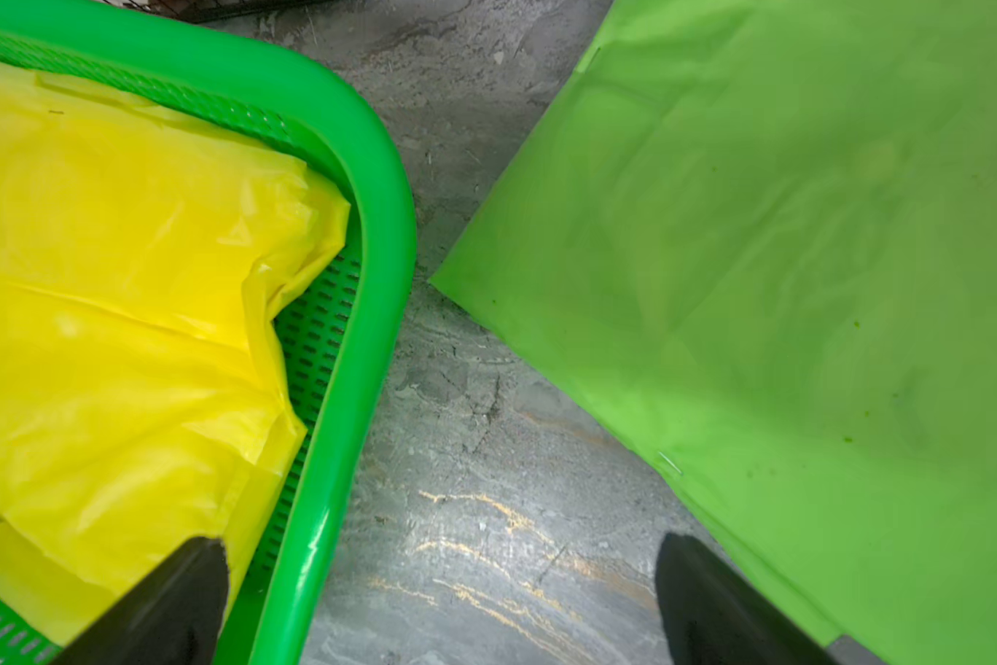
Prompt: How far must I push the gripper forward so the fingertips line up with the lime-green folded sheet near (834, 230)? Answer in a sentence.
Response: Depth-wise, along the approach, the lime-green folded sheet near (834, 230) lies in front of the fingers by 10.0 centimeters.

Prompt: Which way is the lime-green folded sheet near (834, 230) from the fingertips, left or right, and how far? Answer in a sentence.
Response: The horizontal offset in the image from the tool tip to the lime-green folded sheet near (834, 230) is 13.3 centimeters right.

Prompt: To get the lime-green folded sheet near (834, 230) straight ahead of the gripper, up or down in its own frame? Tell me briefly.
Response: Go up.

